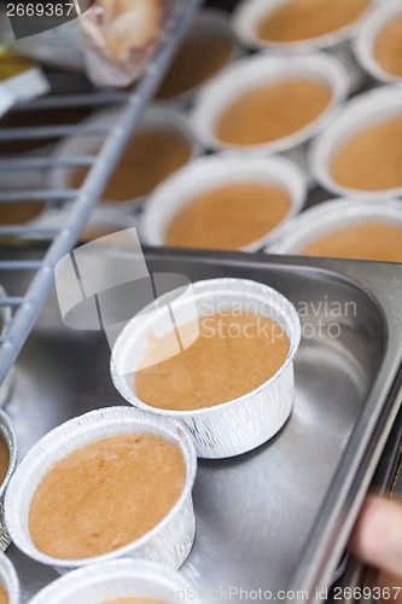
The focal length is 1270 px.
For a two-finger grasp, how wide is the fluted foil mould @ [77, 436] in millimetres? Tell me briefly.
Answer: Close to 69mm.
Width of the aluminum foil baking cup @ [239, 411] please. [millimetres] Tell me briefly.
Answer: My estimate is 74mm.
Please tell me how long the foil cup rim @ [85, 428] is. [millimetres] Tell me briefly.
Answer: 79mm.
Camera-to-fluted foil mould @ [77, 436] range in millimetres? Tell me briefly.
Answer: About 511mm from the camera.
